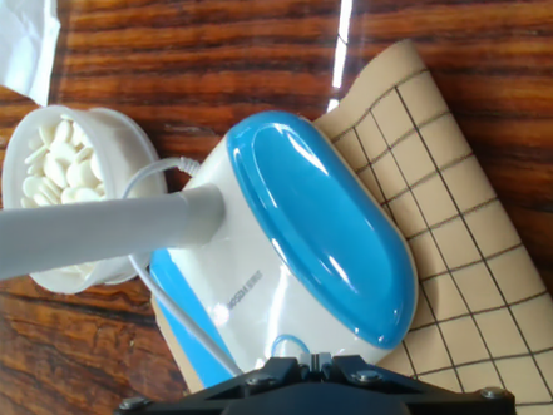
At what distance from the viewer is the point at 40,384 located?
0.543 metres

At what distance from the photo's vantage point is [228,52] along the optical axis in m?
0.366

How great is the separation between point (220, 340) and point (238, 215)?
0.076 m

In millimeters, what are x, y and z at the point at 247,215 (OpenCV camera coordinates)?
(-16, 4, 320)

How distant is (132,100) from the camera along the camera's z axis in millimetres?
429

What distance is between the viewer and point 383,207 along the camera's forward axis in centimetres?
30.0

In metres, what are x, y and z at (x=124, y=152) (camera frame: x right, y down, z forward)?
(-0.099, -0.036, 0.384)

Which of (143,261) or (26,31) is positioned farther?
(26,31)

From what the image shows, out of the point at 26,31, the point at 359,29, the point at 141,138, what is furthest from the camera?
the point at 26,31

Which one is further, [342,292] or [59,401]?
[59,401]

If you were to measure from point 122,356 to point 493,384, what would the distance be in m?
0.302

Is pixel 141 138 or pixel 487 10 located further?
pixel 141 138

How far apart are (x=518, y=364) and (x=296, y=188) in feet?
0.455

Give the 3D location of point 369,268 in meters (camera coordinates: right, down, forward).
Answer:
(0.047, 0.031, 0.282)

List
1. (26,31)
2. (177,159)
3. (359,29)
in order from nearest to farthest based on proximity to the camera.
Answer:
(359,29), (177,159), (26,31)

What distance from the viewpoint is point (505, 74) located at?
0.259 meters

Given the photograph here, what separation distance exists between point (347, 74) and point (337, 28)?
0.027 meters

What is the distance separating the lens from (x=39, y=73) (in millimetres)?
491

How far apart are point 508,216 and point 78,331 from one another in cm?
37.6

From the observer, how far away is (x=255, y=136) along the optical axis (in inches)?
12.56

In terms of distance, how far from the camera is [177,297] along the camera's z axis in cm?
36.0

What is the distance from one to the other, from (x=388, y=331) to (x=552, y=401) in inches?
3.15

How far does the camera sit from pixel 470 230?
0.251 m
